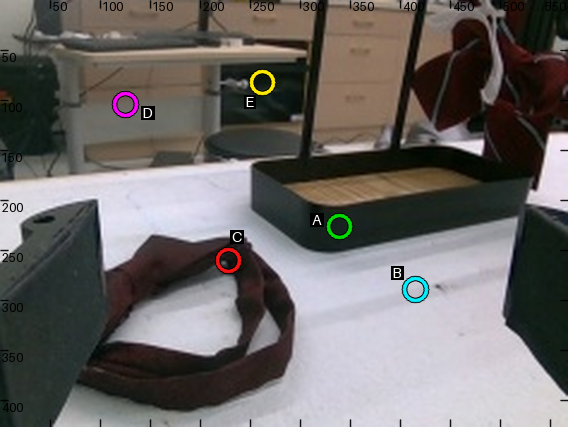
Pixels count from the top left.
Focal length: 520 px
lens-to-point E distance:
2803mm.
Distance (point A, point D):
1708mm.
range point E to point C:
2631mm.
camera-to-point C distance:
278mm.
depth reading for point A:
310mm.
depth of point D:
1854mm.
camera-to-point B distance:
281mm.
